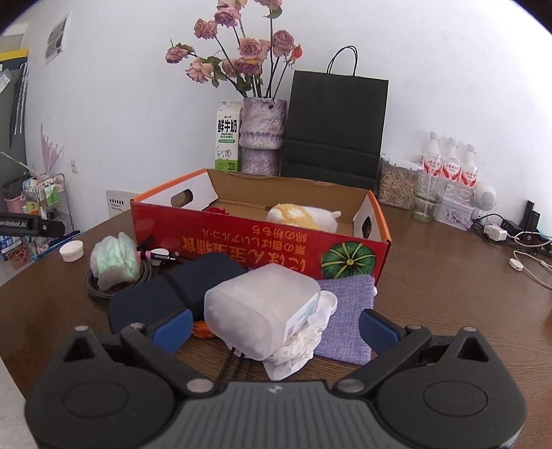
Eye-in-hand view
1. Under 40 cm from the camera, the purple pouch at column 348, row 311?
yes
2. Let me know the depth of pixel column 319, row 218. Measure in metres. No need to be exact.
0.37 m
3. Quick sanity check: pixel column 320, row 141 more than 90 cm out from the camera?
no
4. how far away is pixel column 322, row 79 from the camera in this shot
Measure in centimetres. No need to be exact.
56 cm
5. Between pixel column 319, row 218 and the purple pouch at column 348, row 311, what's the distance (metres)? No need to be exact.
0.17 m
